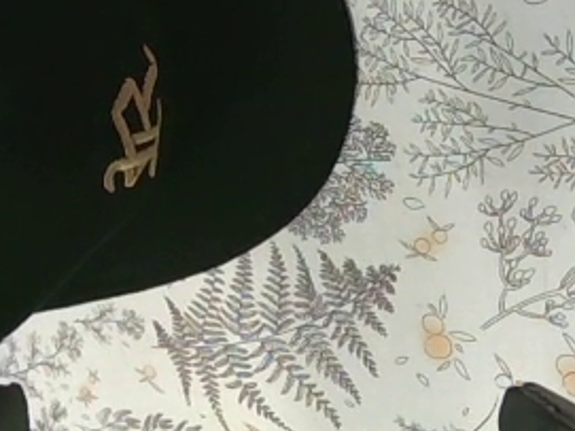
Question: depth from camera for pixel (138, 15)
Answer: About 27.1 cm.

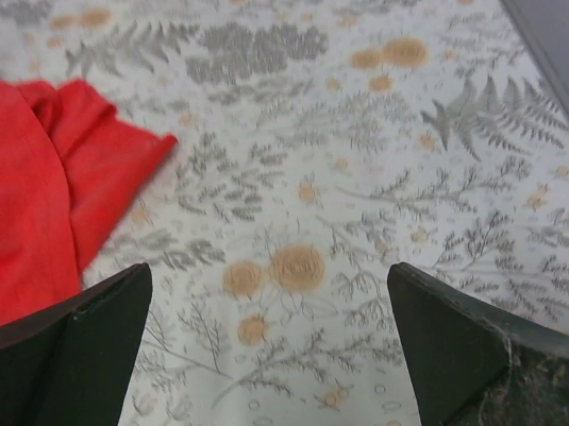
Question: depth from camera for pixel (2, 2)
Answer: About 53.0 cm.

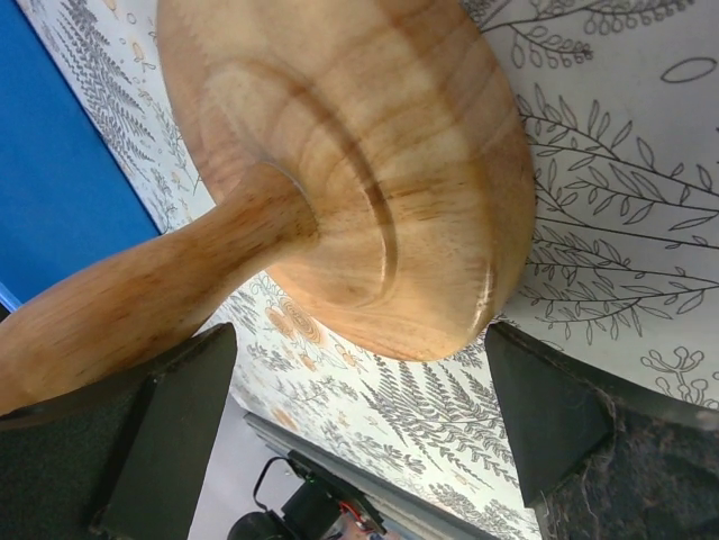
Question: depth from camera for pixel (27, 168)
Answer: About 31.7 cm.

